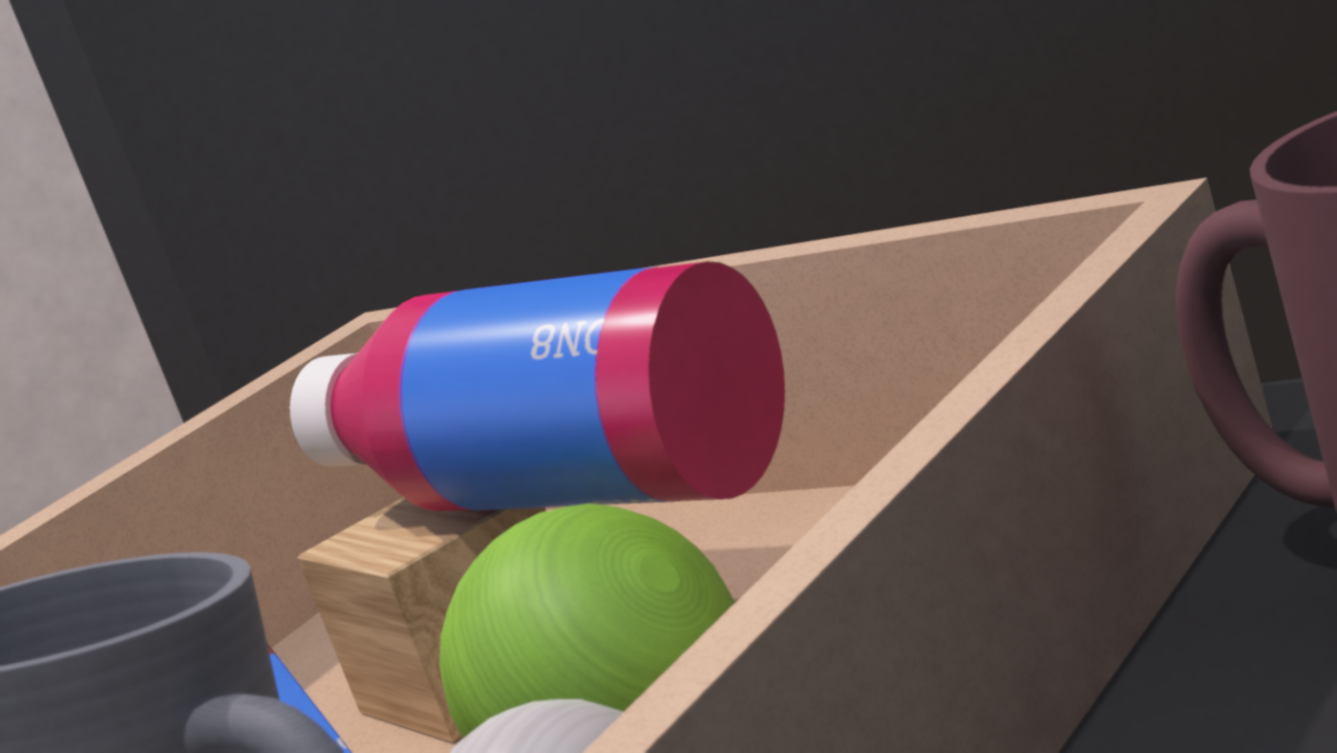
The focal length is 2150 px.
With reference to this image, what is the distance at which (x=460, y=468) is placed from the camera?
527 mm

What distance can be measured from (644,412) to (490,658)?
2.69 inches

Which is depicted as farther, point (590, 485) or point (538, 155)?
point (538, 155)

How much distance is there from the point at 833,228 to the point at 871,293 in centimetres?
39.0

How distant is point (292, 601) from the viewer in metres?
0.670

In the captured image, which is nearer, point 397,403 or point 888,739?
point 888,739

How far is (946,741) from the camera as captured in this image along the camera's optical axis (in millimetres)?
416

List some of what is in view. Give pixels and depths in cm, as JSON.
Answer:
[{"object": "bottle", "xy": [558, 393], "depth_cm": 50.1}]

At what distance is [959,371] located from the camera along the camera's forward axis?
1.953 ft

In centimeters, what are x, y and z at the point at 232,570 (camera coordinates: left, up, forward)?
(7.6, -3.4, 37.6)

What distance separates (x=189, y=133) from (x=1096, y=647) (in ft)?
2.572

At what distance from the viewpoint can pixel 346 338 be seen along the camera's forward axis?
70.0cm

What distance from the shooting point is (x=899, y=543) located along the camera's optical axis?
0.409 m

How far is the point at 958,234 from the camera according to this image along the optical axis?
1.895 ft

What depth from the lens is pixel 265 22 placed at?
1093 millimetres

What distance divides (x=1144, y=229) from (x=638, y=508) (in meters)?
0.211

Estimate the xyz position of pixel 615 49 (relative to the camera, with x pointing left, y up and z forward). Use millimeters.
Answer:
(25, 152, 1003)

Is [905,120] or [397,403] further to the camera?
[905,120]
